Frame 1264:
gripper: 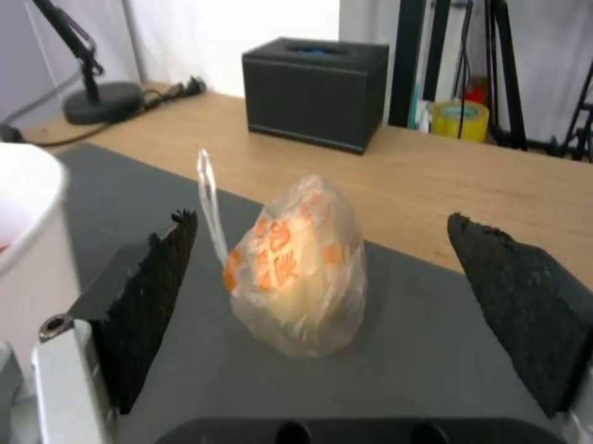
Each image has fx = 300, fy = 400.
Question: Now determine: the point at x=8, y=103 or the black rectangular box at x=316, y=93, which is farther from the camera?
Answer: The point at x=8, y=103

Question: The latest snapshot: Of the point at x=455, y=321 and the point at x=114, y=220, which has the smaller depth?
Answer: The point at x=455, y=321

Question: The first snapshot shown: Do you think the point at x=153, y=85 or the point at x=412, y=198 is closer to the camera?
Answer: The point at x=412, y=198

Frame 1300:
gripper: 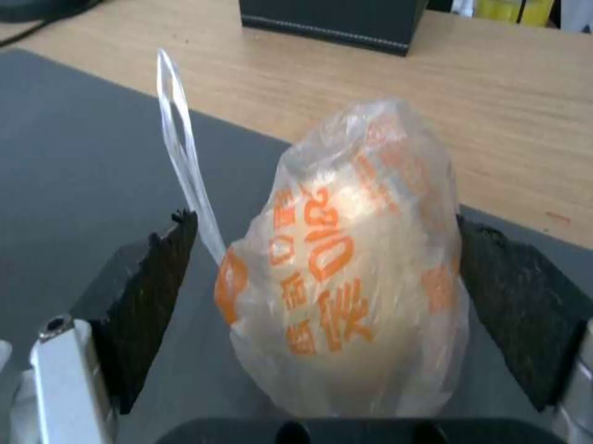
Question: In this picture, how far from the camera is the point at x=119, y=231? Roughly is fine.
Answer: 18 cm

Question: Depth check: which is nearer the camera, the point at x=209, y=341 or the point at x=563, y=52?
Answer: The point at x=209, y=341

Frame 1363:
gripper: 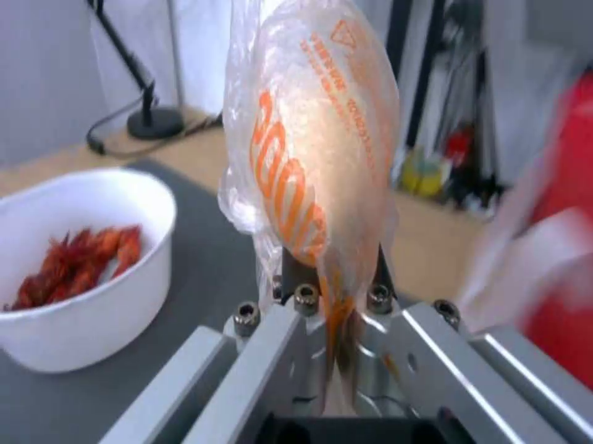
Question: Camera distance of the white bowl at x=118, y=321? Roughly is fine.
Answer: 32 cm

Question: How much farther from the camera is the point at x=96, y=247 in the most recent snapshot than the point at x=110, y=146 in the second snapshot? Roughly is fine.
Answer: 20 cm

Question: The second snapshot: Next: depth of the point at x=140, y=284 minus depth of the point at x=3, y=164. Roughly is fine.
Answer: -14 cm

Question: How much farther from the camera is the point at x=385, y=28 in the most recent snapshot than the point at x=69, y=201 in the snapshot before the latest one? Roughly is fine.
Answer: 62 cm

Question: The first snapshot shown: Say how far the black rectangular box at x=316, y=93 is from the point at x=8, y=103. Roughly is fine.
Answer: 91 cm

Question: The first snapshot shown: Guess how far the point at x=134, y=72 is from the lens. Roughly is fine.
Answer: 75 cm

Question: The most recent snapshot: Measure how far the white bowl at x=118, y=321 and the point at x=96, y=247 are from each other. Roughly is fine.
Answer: 15 cm

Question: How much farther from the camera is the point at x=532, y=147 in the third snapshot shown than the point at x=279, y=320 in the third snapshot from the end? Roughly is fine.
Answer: 217 cm

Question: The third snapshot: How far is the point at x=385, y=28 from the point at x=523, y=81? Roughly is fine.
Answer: 212 cm

